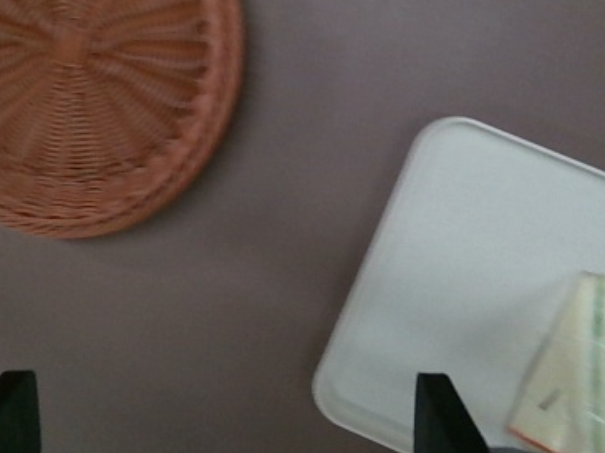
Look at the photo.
the basket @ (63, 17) distance from fingertips (centimetres): 43.0
